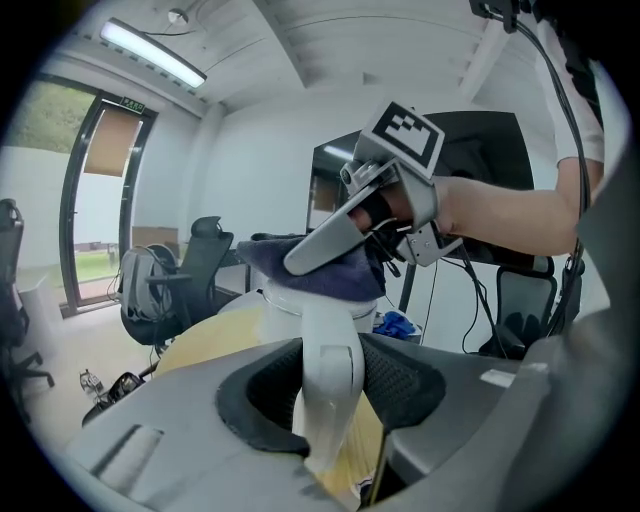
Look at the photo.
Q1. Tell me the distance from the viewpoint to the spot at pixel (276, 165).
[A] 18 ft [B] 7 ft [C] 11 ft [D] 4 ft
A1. [D]

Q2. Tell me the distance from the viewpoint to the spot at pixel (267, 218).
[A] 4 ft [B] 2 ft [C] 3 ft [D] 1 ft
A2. [A]

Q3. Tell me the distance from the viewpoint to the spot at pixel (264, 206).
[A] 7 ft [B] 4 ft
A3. [B]

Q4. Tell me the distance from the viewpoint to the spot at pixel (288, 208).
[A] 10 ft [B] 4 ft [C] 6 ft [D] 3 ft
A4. [B]

